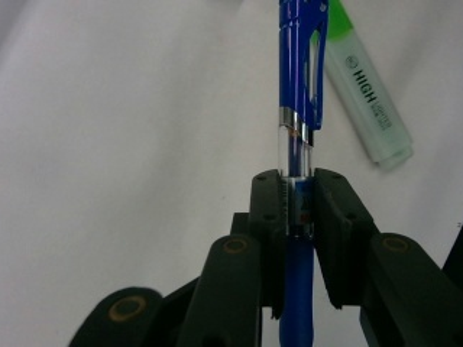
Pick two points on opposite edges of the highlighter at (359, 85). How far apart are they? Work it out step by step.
Actual span ≈ 2.5 cm
Edge pixels: (339, 96), (379, 76)
Apparent span = √((379 − 339)² + (96 − 76)²) = 45 px
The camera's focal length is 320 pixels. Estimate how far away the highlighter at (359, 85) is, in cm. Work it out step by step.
Distance = focal length × actual span / apparent span = 320 × 2.5 / 45 = 17.8 cm
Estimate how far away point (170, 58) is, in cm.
17.9
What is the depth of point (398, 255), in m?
0.064
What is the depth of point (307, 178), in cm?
8.8
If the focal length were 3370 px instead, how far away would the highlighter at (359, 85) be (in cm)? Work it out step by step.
Distance = focal length × actual span / apparent span = 3370 × 2.5 / 45 = 187.2 cm
